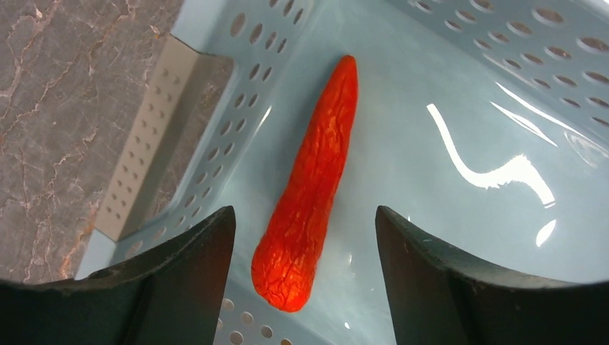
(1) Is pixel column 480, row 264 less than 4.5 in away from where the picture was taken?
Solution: Yes
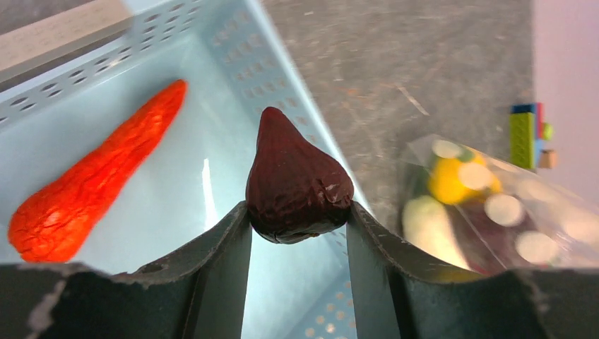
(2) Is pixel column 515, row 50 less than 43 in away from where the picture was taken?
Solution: Yes
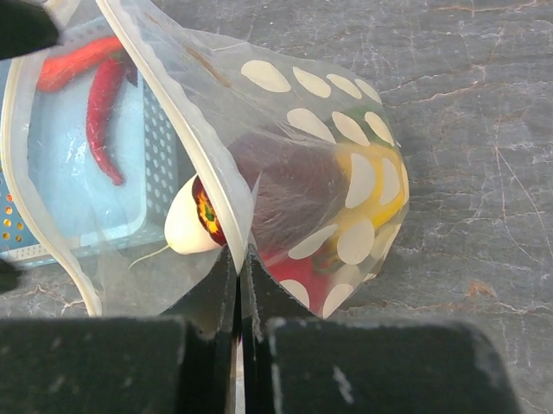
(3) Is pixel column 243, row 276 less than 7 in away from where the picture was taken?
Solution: Yes
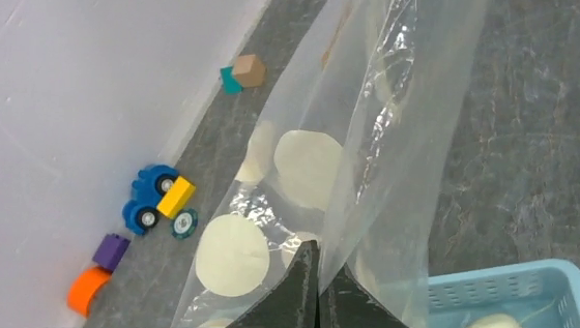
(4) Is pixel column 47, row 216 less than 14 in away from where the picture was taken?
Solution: No
